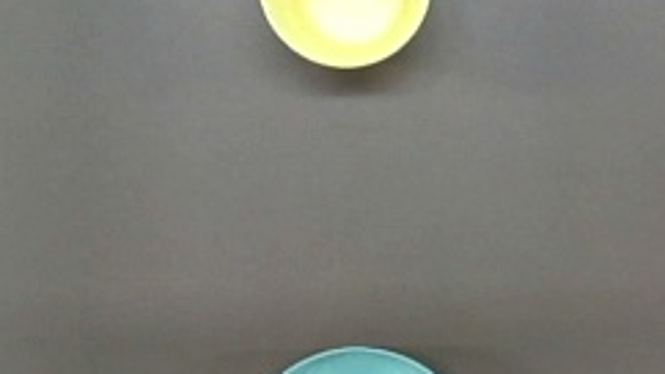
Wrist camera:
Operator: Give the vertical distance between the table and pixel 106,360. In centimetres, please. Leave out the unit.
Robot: 0.0
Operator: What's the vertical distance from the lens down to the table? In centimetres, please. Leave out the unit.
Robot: 56.6
